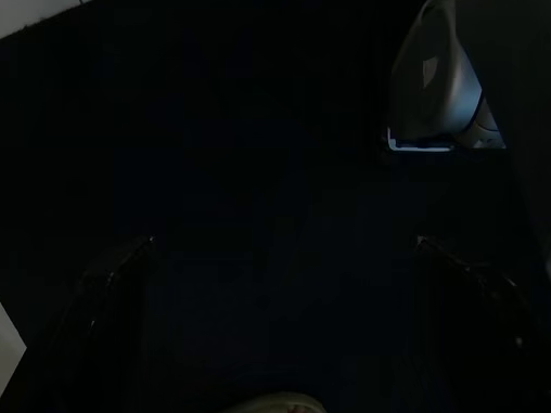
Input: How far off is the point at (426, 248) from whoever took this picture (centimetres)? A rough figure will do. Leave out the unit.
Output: 10
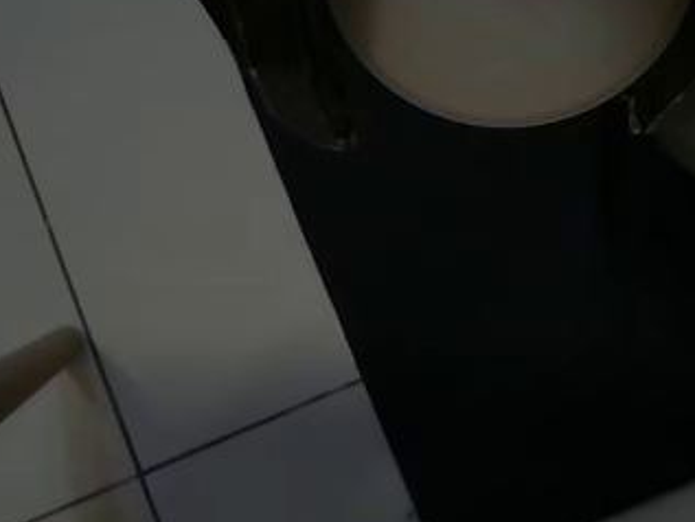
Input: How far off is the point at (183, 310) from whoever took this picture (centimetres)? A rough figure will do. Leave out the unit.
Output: 52
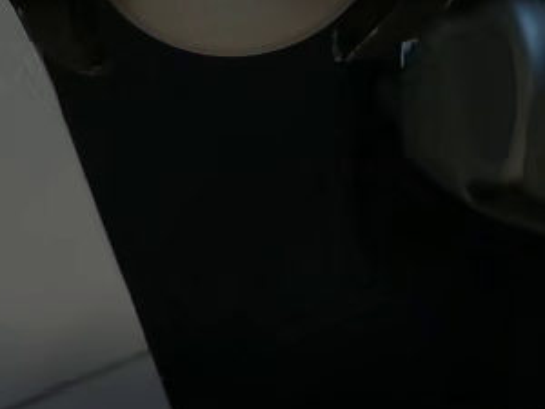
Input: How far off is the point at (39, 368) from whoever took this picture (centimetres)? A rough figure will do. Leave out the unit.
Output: 49
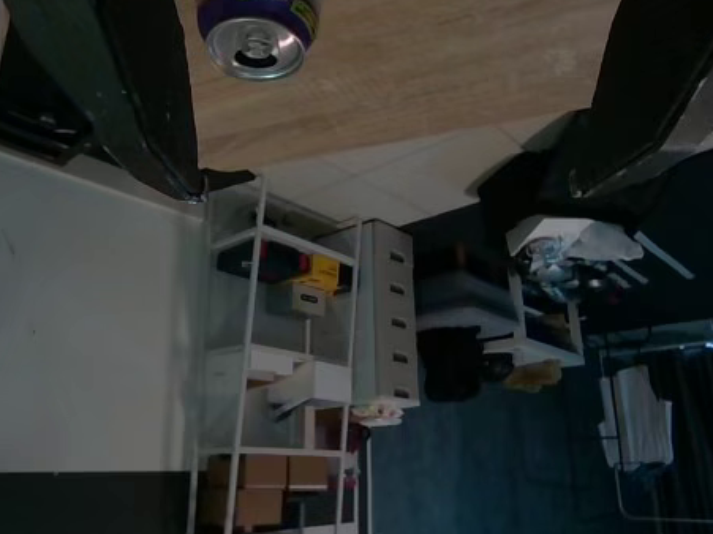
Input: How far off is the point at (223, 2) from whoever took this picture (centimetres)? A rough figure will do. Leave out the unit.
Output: 29
